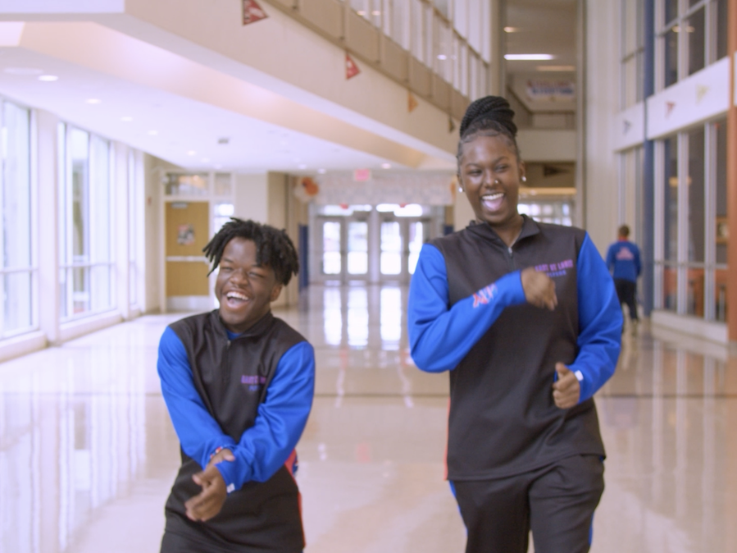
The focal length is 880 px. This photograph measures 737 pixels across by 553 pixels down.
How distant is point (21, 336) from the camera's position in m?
11.3

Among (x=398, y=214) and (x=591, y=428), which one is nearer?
(x=591, y=428)

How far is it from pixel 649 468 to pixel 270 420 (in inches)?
147

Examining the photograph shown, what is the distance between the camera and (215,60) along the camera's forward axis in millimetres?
7133

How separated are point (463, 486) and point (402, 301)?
1899cm

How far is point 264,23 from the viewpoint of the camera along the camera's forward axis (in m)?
7.63

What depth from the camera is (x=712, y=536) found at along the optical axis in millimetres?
4068

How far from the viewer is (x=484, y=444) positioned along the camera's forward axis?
2.20 meters

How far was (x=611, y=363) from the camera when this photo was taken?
2.28 m

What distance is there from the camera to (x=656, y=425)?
21.8 ft

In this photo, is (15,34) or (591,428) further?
(15,34)

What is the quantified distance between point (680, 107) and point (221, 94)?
7954 millimetres

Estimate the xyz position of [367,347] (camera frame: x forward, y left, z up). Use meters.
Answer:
(11.74, 0.01, -0.95)

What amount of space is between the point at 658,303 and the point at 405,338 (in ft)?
19.5

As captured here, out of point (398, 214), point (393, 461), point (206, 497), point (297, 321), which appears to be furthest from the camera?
point (398, 214)

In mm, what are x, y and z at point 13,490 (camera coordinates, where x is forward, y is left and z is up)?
(4820, 1962, -1180)

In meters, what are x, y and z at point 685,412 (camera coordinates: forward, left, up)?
(7.19, -2.57, -1.10)

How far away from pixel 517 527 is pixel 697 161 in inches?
521

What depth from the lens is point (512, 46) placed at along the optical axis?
2534 cm

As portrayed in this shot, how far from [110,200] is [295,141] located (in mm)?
4610

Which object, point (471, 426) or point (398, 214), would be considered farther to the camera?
point (398, 214)

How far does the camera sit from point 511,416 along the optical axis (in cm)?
217

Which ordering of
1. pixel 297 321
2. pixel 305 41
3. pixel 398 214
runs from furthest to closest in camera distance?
pixel 398 214, pixel 297 321, pixel 305 41
